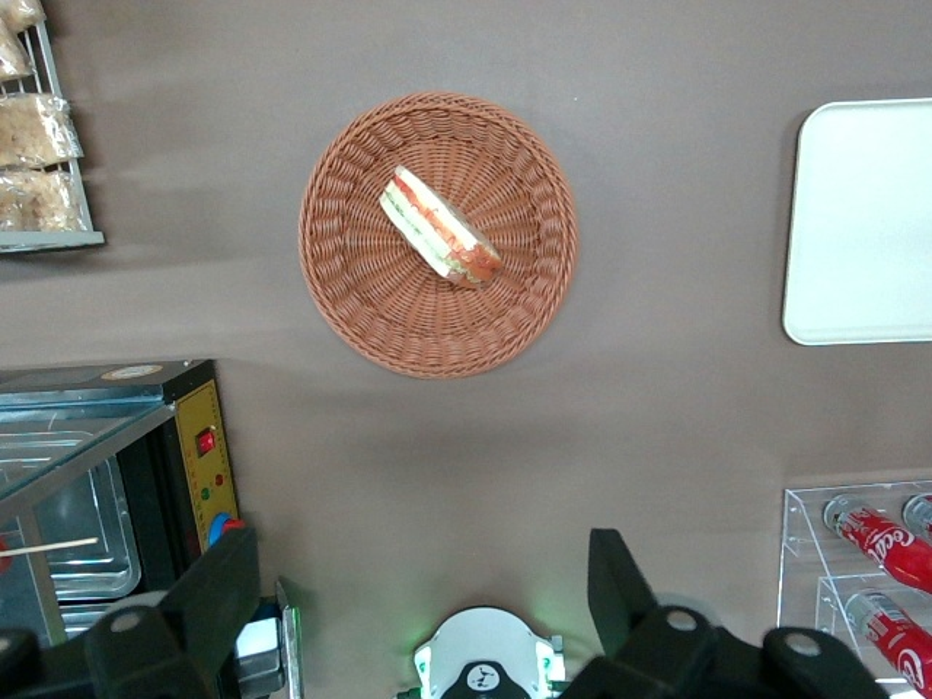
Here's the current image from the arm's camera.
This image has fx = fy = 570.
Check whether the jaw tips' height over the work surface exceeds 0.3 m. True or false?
True.
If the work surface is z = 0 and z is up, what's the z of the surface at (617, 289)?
It's 0.000 m up.
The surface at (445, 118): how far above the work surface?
It's 0.039 m up.
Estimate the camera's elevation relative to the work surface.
It's 0.655 m up.
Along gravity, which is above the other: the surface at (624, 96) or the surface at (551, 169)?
The surface at (551, 169) is higher.
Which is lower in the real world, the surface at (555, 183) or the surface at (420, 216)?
The surface at (555, 183) is lower.
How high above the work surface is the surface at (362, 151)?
It's 0.031 m up.
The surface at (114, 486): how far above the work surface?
Its height is 0.126 m.
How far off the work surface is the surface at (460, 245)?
Its height is 0.124 m.
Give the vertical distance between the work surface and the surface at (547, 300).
It's 0.051 m up.
